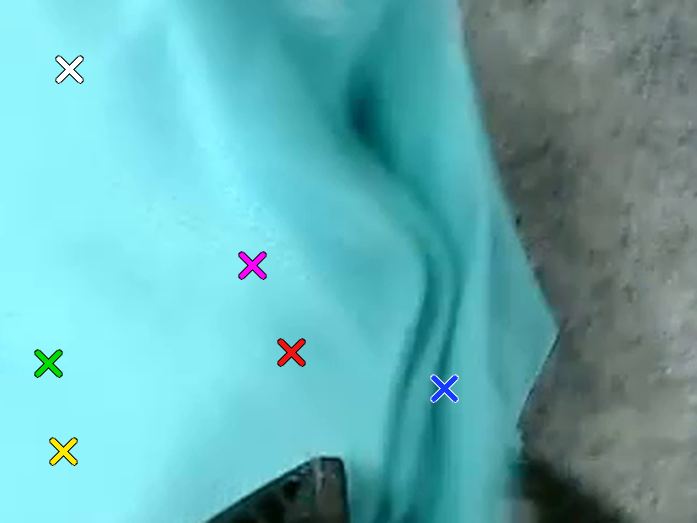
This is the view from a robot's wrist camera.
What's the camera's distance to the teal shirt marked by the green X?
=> Looks like 17 cm.
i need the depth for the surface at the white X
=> Estimated at 17 cm.
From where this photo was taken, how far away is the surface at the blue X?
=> 14 cm, roughly.
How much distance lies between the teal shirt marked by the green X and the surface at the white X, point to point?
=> Roughly 5 cm.
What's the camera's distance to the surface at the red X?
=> The camera is 15 cm from the surface at the red X.
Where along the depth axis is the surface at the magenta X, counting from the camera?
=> Roughly 16 cm from the viewpoint.
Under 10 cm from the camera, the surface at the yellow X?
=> No
